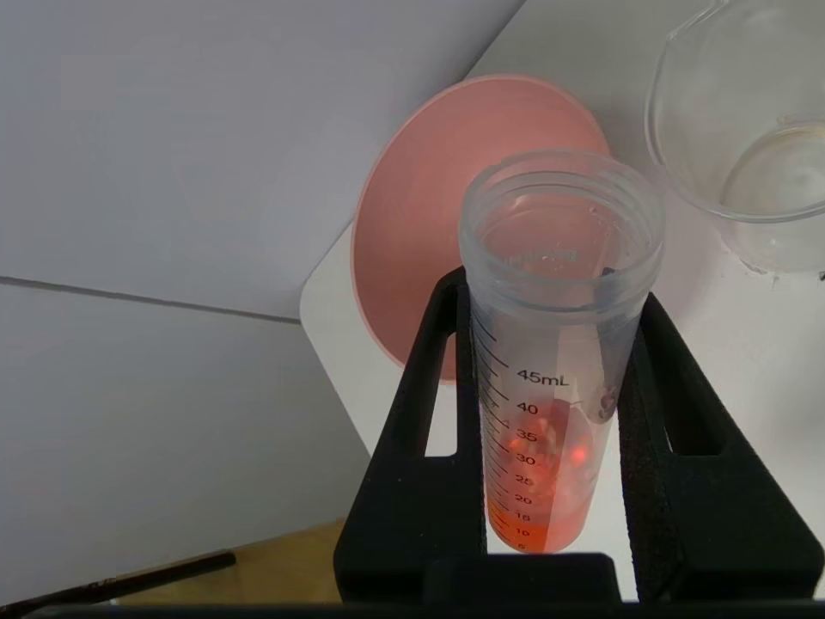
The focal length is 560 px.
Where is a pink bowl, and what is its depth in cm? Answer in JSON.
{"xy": [498, 117], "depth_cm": 28.5}
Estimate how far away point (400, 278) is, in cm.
31.3
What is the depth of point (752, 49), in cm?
20.4
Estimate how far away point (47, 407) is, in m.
0.367
